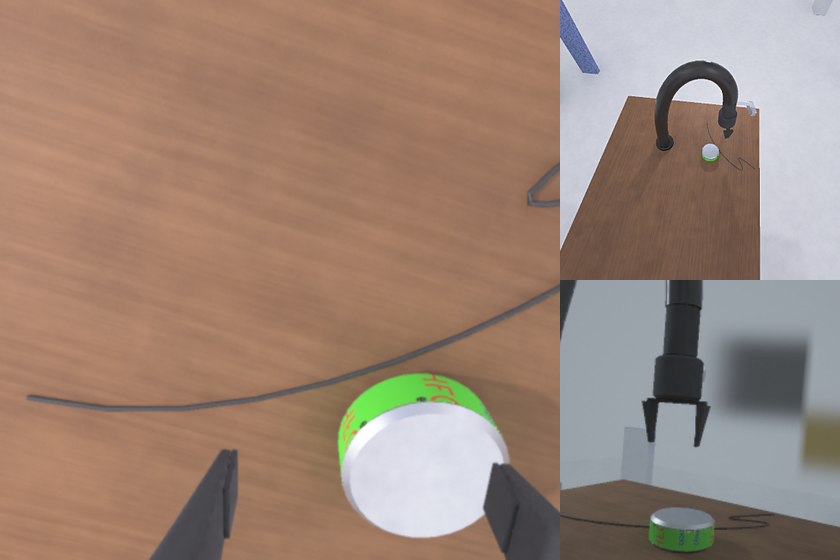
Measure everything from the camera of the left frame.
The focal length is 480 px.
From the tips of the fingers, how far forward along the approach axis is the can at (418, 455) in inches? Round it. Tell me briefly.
Approx. 3 inches.

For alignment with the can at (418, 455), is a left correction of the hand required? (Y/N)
N.

